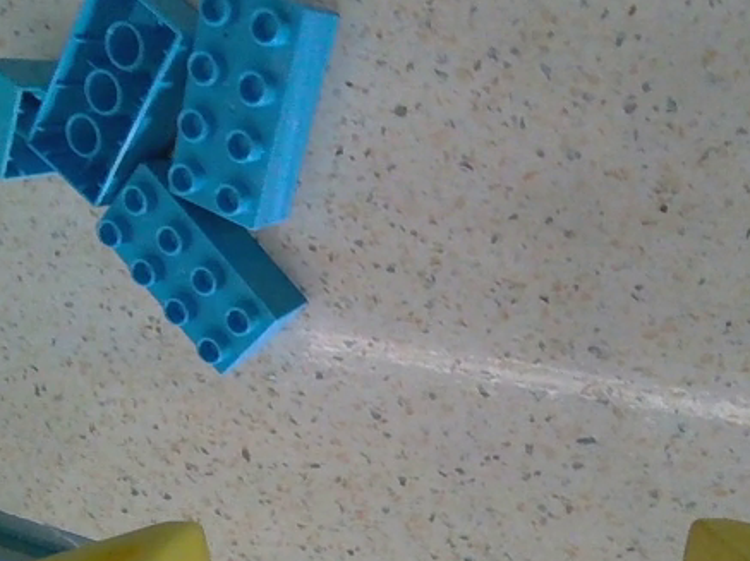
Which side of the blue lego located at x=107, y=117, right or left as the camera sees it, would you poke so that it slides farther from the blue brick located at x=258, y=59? right
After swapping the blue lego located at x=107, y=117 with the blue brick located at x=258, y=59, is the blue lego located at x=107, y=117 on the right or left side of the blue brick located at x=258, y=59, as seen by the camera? right
